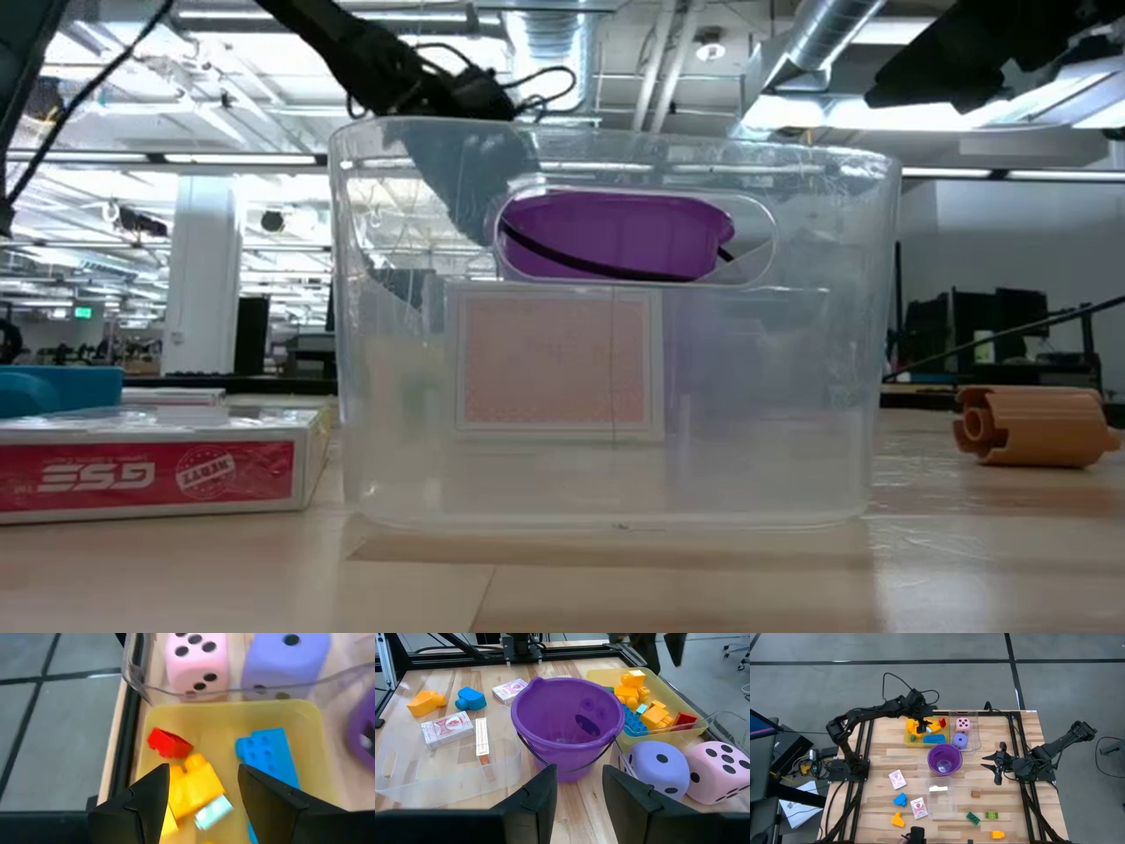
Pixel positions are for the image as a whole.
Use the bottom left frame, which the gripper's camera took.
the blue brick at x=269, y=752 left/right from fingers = Right 7.6 cm.
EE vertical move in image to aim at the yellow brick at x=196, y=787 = Down.
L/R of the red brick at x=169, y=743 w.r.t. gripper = Left.
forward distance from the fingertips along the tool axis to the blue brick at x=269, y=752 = 9.0 cm.
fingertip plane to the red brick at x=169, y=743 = 9.5 cm.
